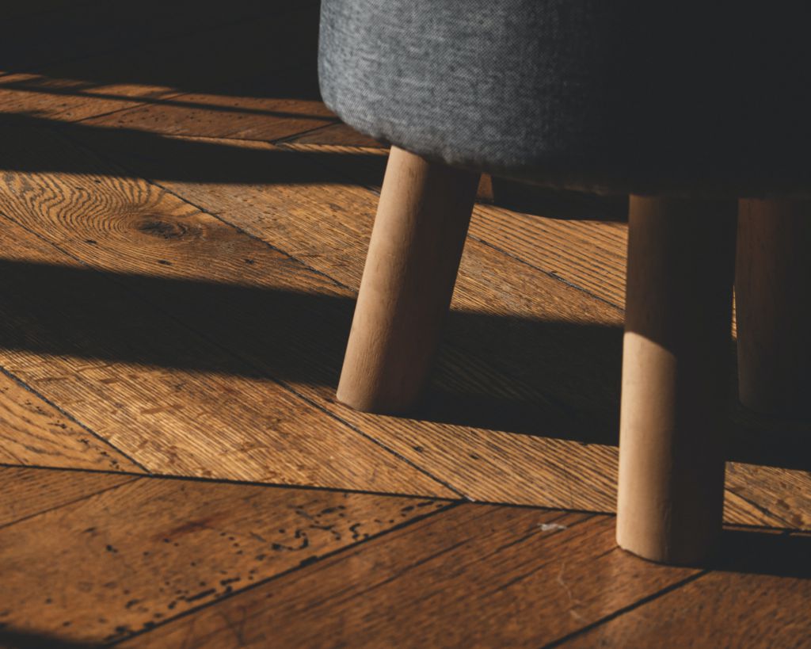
Which of the spot at x=448, y=389 or the spot at x=607, y=173 is the shorter distance from the camera?
A. the spot at x=448, y=389
B. the spot at x=607, y=173
B.
Report the point-to-point distance between the wooden stool leg located at x=675, y=378 and the spot at x=448, y=389.
A. 30.5 cm
B. 17.3 cm
B.
Compute the depth of the wooden stool leg located at x=675, y=378 in camera coordinates.
A. 111.6 cm
B. 162.0 cm
C. 235.1 cm
D. 76.9 cm
D.
camera to the spot at x=114, y=417 distance pls
A. 61.5 cm
B. 30.6 cm
C. 87.2 cm
D. 43.4 cm
C.
